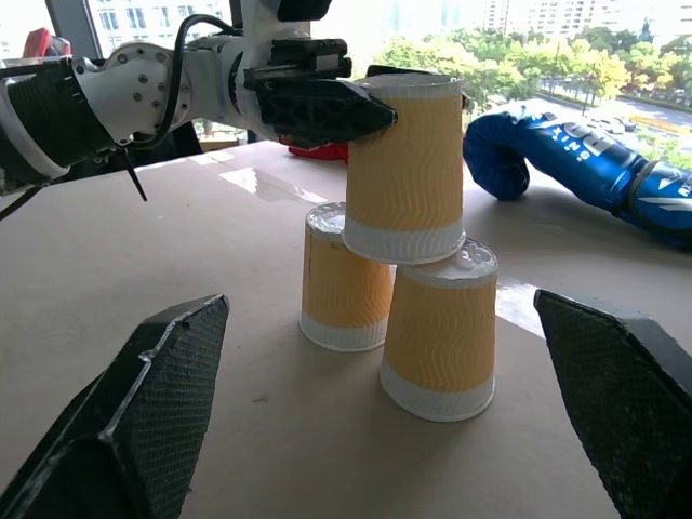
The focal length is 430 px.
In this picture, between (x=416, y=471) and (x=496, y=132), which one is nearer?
(x=416, y=471)

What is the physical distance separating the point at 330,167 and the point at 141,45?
0.407 metres

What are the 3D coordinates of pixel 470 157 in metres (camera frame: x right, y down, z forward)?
(0.150, -0.118, 0.487)

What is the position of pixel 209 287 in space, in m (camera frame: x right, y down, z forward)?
(-0.110, 0.022, 0.365)

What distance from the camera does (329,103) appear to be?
205 mm

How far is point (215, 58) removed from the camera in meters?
0.273

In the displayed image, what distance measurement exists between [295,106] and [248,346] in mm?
162

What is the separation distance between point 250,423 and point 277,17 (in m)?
0.227

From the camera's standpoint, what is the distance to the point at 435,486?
7.80 inches

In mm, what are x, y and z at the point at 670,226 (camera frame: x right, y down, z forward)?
(295, -31, 378)

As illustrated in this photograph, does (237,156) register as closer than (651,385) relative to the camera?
No

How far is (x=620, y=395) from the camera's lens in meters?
0.071

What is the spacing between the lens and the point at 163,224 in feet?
1.598

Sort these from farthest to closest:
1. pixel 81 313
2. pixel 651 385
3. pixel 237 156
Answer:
pixel 237 156 > pixel 81 313 > pixel 651 385

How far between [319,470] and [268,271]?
20.4 cm

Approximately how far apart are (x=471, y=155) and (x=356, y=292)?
0.951ft

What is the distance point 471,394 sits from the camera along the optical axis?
0.228 metres

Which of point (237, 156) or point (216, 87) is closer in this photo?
point (216, 87)

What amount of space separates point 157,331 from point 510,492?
187 millimetres

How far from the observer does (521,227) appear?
1.467 feet

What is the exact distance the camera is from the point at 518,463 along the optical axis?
206mm

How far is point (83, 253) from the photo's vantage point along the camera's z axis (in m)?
0.430

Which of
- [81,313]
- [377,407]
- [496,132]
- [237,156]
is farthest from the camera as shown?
[237,156]
